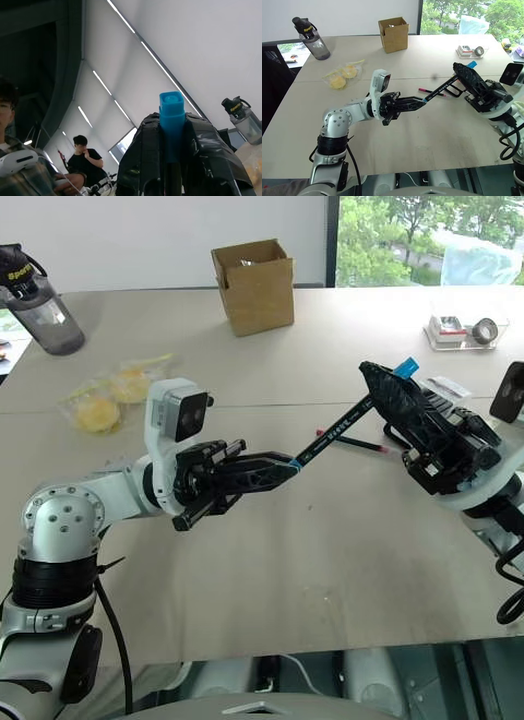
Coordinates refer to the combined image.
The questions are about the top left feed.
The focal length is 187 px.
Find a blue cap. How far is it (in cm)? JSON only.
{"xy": [171, 106], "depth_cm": 7.7}
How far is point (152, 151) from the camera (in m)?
0.066
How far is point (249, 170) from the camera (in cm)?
46.0
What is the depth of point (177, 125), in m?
0.080
